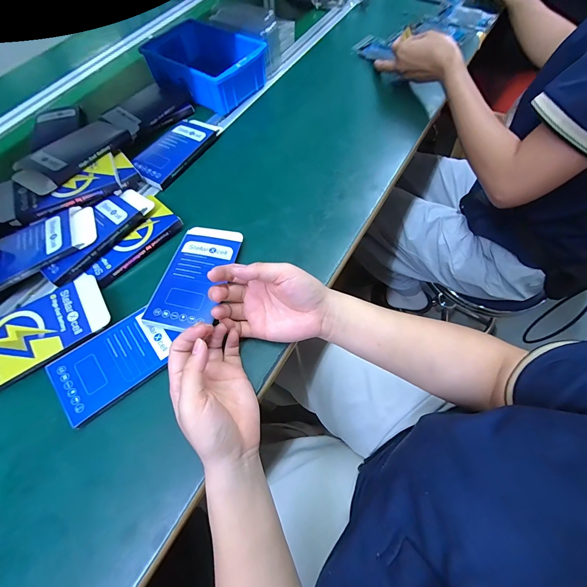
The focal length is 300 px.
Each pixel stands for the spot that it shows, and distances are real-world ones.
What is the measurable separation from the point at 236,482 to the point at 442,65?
2.019 ft

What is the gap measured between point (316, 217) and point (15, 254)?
380 millimetres

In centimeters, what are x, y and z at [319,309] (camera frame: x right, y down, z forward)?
(2.8, 1.8, 32.8)

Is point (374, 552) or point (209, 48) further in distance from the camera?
point (209, 48)

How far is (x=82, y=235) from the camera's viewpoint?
1.236 feet

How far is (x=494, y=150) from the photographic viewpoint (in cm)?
42.4

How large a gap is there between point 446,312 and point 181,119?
35.37 inches

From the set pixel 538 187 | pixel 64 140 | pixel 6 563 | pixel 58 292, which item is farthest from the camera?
pixel 64 140

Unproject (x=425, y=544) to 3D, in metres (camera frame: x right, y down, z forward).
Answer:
(0.091, 0.173, 0.210)

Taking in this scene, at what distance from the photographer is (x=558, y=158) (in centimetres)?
36.9

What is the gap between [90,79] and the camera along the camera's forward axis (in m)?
0.60

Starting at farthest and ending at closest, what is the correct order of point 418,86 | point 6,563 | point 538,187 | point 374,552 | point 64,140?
1. point 418,86
2. point 64,140
3. point 538,187
4. point 6,563
5. point 374,552

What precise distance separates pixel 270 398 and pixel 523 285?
56.0 centimetres

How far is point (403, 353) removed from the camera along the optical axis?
1.102 feet

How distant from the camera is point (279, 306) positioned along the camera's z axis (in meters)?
0.34

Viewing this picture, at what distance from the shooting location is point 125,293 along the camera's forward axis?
369mm

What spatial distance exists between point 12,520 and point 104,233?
0.30 meters

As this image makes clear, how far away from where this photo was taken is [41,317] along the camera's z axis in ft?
1.14

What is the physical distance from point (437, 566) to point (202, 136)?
56.9 cm

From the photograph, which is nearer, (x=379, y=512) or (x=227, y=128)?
(x=379, y=512)

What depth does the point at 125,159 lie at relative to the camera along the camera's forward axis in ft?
1.51

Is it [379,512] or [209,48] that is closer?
[379,512]

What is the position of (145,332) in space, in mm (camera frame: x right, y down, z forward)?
(-169, 44, 345)
